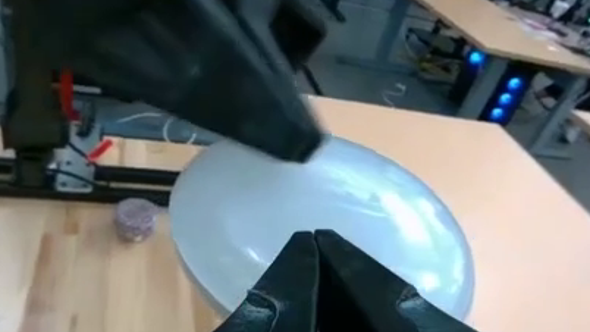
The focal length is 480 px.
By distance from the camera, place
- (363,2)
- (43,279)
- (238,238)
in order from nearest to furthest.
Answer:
(238,238)
(43,279)
(363,2)

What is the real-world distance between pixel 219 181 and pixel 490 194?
0.97 m

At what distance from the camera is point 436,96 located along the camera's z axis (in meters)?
3.44

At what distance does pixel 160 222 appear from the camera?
0.71 m

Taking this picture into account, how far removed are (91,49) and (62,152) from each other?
678 millimetres

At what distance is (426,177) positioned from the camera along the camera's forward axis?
39.78 inches

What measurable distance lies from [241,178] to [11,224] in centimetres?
60.2

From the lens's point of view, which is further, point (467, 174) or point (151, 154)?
point (467, 174)

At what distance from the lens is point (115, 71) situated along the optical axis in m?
0.12

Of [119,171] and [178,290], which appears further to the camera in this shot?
[119,171]

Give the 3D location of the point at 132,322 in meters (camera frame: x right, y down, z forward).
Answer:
(-0.195, 0.188, 0.566)

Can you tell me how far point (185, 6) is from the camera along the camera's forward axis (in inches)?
4.25

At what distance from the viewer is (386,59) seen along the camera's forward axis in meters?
3.73

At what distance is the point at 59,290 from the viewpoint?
1.874 feet

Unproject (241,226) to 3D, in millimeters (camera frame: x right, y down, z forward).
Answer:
(-16, 18, 139)

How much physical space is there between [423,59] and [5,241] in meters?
3.79

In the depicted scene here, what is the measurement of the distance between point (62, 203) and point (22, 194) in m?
0.05

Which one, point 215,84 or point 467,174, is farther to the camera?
point 467,174

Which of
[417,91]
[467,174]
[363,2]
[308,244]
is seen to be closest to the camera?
[308,244]

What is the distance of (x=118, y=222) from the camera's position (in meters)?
0.67

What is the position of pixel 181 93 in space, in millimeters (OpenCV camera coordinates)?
(-26, -17, 111)

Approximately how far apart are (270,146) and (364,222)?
5.4cm

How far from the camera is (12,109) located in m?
0.59
